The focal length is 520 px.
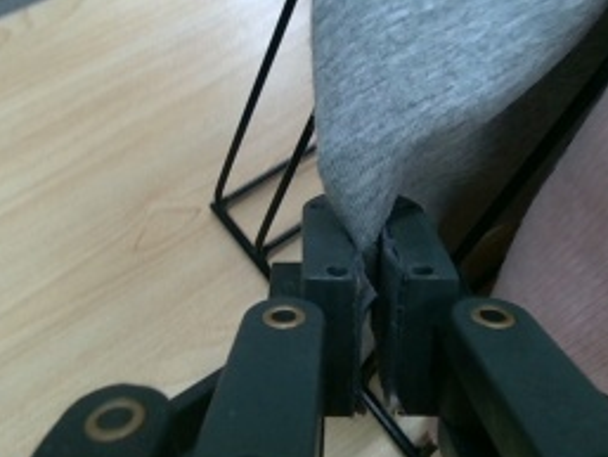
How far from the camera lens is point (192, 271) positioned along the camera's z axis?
0.682ft

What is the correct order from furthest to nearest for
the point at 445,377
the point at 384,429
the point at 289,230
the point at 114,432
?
the point at 289,230
the point at 384,429
the point at 445,377
the point at 114,432

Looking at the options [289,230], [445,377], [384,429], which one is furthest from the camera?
[289,230]

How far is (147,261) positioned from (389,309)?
14.8 cm

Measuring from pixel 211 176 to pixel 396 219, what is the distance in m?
0.15

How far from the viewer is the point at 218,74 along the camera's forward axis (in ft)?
0.88

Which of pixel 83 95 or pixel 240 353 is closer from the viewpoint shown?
pixel 240 353

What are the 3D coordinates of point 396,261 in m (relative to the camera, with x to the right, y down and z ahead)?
(0.015, 0.005, 0.085)

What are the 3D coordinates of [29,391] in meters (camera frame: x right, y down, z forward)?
(-0.097, 0.058, 0.184)

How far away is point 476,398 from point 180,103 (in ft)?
0.75

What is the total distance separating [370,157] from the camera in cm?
8.9

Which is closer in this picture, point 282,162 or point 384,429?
point 384,429

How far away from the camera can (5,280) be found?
8.11 inches

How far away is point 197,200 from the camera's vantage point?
0.741 feet

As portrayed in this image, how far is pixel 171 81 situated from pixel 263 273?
124 mm

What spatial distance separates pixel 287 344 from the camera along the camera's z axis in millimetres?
65

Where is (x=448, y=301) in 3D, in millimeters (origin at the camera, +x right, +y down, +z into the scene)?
(22, 11, 77)

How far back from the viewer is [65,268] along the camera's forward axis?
209mm

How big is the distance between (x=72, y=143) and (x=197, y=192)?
0.07m

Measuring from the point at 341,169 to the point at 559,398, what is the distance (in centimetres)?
5.1

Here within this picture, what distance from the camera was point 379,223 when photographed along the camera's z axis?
0.313 feet

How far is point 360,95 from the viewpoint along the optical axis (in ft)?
0.29
